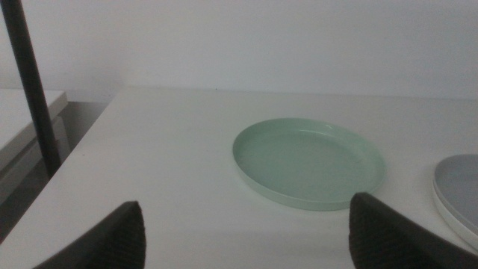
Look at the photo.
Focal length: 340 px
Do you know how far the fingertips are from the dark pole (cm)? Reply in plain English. I estimate 34.9 centimeters.
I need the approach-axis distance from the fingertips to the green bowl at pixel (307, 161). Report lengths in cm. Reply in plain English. About 28.9 centimeters, forward only.
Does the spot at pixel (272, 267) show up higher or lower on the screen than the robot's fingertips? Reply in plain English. The spot at pixel (272, 267) is lower in the photo.
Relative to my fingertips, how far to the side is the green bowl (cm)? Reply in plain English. Best guess: 8.3 centimeters to the right.
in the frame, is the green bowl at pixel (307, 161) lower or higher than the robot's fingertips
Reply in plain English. In the frame, the green bowl at pixel (307, 161) appears higher than the robot's fingertips.
